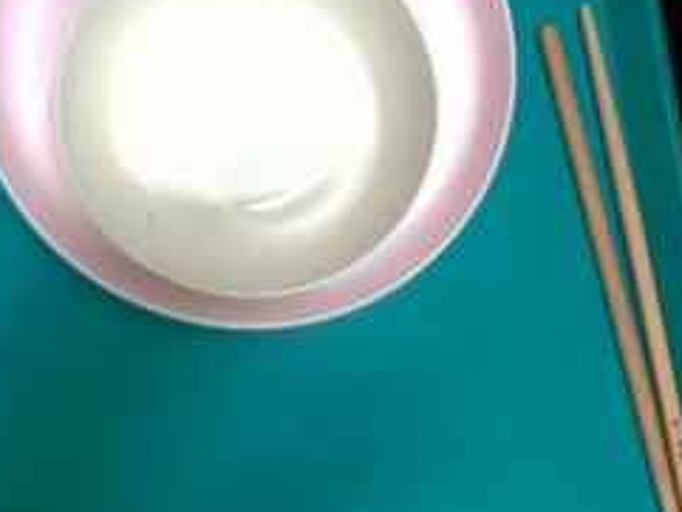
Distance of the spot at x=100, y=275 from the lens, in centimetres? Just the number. 31.4
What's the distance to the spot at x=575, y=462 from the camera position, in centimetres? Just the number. 35.5
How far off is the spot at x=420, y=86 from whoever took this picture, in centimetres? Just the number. 31.5
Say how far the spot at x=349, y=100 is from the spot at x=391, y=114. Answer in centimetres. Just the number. 1.7
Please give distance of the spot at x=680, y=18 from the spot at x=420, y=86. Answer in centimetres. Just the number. 11.8
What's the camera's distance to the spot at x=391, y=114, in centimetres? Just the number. 33.5
